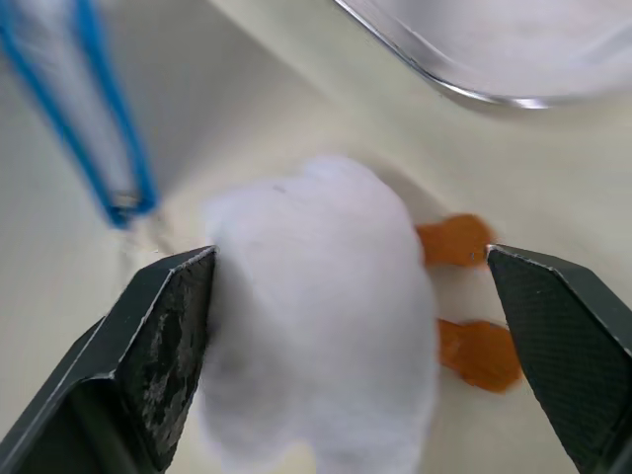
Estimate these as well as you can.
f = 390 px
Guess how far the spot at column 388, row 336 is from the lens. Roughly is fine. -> Around 9 centimeters.
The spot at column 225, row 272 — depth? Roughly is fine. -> Roughly 9 centimeters from the viewpoint.
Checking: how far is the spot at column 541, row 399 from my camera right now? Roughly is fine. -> Roughly 8 centimeters.
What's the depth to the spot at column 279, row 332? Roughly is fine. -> About 8 centimeters from the camera.
